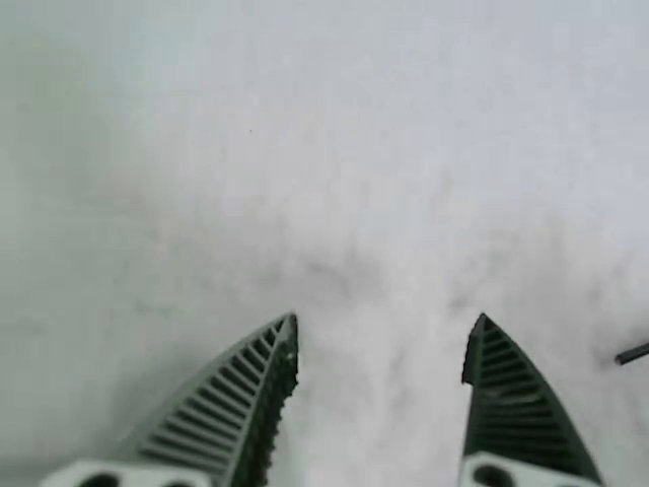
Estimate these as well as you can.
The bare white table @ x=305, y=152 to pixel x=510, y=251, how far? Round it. I get 3 in.
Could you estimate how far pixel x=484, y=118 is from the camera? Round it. 6 in from the camera.
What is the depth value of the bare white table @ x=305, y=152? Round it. The bare white table @ x=305, y=152 sits about 6 in away.
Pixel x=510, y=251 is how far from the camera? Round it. Approximately 6 in.
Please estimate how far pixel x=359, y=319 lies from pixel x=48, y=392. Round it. They're about 4 in apart.
